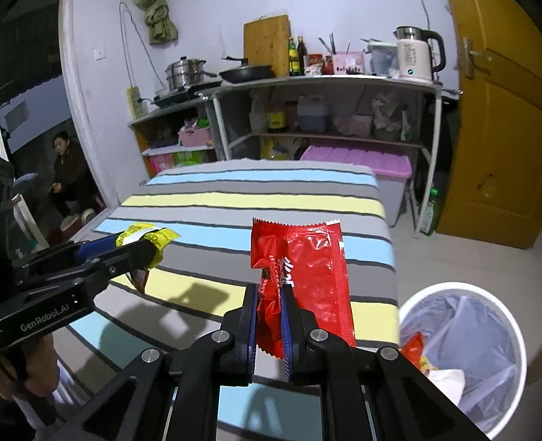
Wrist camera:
- Give me the depth of pixel 329,134.
- 112.5 centimeters
- How far from the camera would you say pixel 313,286 is?
- 12.1 centimeters
- So how far is pixel 166,73 from pixel 220,52?
- 40.2 centimeters
- What's the camera's distance to pixel 166,73?
- 107.3 centimeters
- which one is more distant pixel 220,52 or pixel 77,222
- Pixel 77,222
